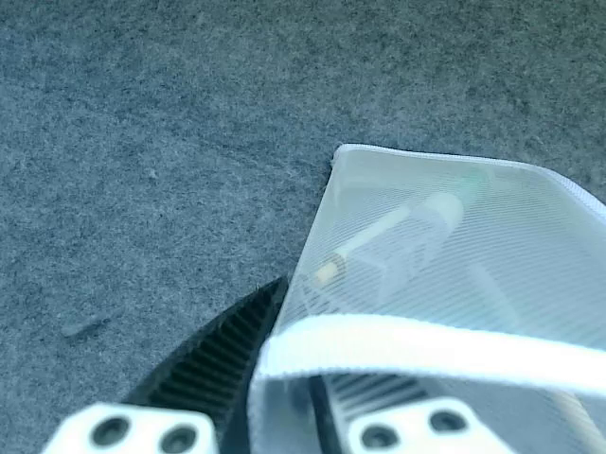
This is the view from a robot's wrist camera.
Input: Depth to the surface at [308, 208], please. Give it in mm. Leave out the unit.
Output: 275
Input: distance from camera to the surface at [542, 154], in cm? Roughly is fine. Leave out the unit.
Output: 27
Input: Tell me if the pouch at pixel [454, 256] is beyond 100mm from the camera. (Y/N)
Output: Y
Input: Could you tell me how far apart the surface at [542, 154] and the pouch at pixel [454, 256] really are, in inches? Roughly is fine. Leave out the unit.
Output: 4
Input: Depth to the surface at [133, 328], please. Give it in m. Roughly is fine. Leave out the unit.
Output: 0.27
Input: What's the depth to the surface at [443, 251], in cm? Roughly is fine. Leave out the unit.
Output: 25
